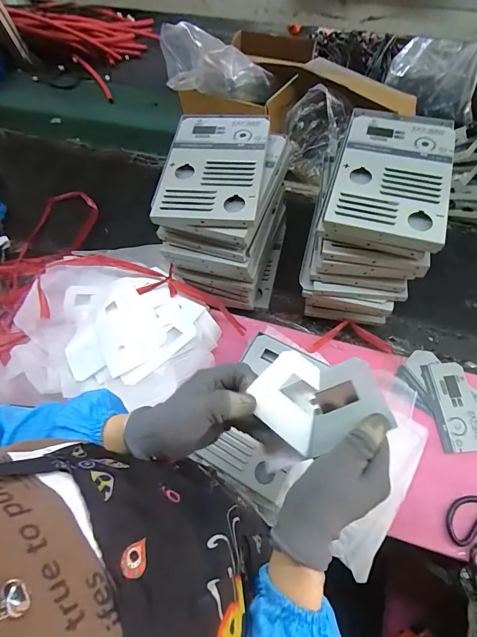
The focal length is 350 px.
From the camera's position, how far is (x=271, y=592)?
0.30 m

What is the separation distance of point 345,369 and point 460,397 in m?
0.38

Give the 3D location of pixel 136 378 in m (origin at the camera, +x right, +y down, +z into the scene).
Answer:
(-0.168, 0.098, 0.625)

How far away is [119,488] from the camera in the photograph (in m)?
0.27

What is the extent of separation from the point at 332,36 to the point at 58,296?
3.608 feet

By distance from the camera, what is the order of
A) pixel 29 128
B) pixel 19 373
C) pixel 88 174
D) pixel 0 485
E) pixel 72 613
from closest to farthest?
pixel 72 613, pixel 0 485, pixel 19 373, pixel 88 174, pixel 29 128

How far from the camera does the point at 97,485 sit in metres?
0.27

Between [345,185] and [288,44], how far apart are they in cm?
79.7

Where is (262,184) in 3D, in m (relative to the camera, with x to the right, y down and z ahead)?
(0.039, -0.202, 0.514)

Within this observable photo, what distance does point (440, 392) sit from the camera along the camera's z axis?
59.1cm

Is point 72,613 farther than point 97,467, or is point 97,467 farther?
point 97,467

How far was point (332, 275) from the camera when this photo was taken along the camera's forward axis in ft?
1.79

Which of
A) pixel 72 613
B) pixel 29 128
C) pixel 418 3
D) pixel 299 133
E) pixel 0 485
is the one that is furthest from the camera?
pixel 29 128

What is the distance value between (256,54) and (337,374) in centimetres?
104.2

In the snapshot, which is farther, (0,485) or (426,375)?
(426,375)

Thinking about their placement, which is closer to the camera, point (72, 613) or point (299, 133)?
point (72, 613)

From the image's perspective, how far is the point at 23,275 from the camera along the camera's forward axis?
0.81 meters

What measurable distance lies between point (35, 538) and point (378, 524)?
47.2 cm

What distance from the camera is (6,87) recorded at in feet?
4.56

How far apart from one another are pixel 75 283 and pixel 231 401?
545mm

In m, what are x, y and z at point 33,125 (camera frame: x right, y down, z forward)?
(-0.684, -0.660, 1.228)

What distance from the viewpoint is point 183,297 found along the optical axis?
674 millimetres

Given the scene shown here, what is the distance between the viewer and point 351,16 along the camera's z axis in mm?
523
